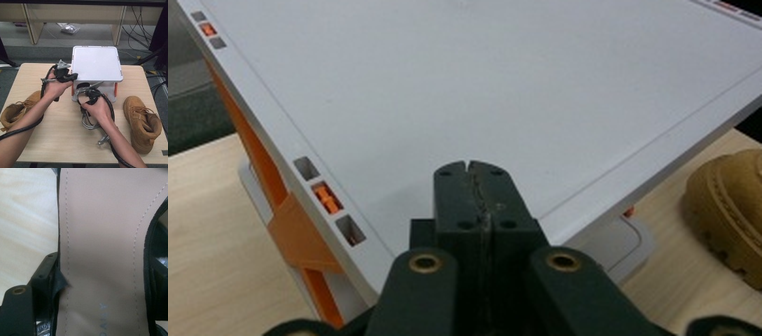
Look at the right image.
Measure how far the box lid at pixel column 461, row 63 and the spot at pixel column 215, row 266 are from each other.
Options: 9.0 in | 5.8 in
9.0 in
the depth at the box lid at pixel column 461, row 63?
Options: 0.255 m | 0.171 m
0.171 m
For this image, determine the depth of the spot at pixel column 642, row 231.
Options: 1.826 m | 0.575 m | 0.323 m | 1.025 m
0.323 m
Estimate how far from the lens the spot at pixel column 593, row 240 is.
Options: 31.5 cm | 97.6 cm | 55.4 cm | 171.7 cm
31.5 cm
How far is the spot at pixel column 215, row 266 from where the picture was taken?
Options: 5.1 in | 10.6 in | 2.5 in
10.6 in
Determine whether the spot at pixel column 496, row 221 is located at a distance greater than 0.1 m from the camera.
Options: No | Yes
No
